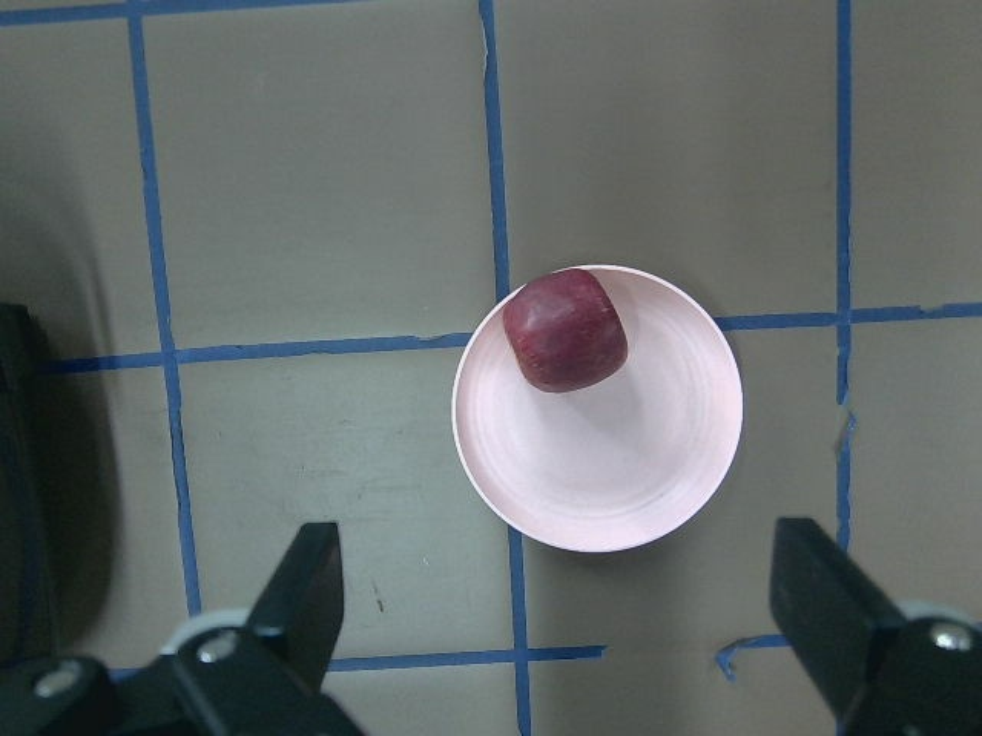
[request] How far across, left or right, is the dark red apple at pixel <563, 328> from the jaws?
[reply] Best guess: 1.8 centimetres right.
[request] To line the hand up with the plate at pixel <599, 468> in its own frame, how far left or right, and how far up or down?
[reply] Shift 4.9 centimetres right and 10.7 centimetres down.
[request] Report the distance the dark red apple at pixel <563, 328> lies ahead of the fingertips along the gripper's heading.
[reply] 27.5 centimetres in the pointing direction.
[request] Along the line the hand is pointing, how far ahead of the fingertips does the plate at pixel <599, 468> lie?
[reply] About 34.1 centimetres, forward only.
